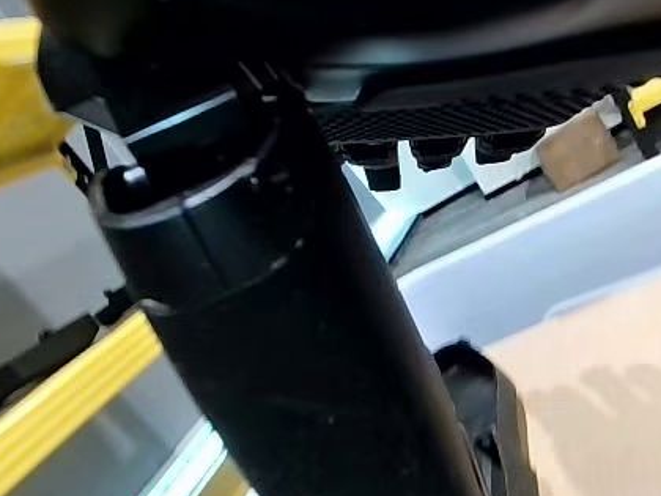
Question: Tell me how far into the scene point (136, 296) sits, measured from the camera. (in meters)
Answer: 0.064 m.

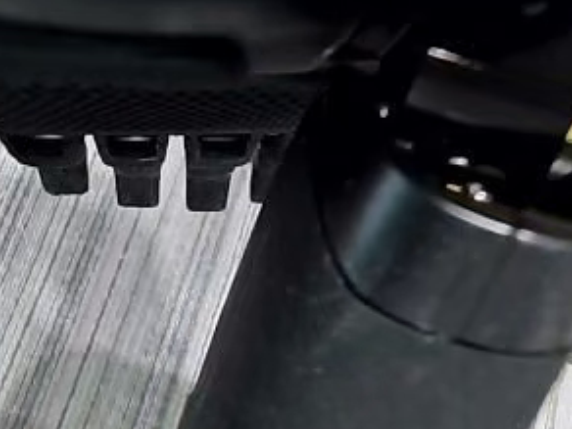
Question: Tell me how far into the scene point (328, 210) sits, measured from the camera. (in meters)
Answer: 0.066 m.

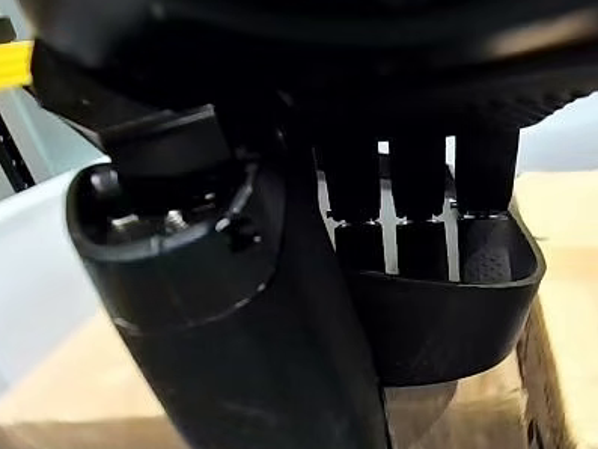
Question: Tell me how far into the scene point (80, 45) sits, measured from the camera. (in meters)
Answer: 0.060 m.

